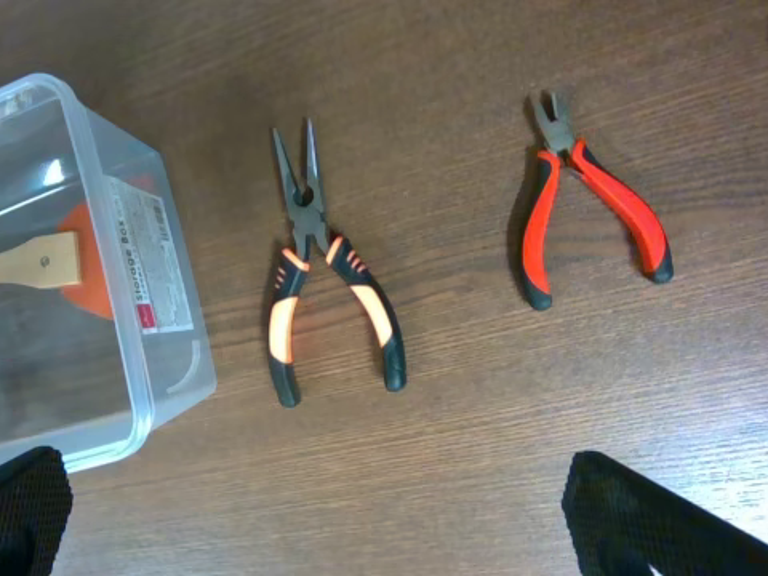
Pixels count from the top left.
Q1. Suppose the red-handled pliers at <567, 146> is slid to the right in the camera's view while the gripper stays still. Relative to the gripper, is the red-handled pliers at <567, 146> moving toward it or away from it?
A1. away from it

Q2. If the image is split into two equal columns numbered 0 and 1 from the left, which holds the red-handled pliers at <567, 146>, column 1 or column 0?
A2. column 1

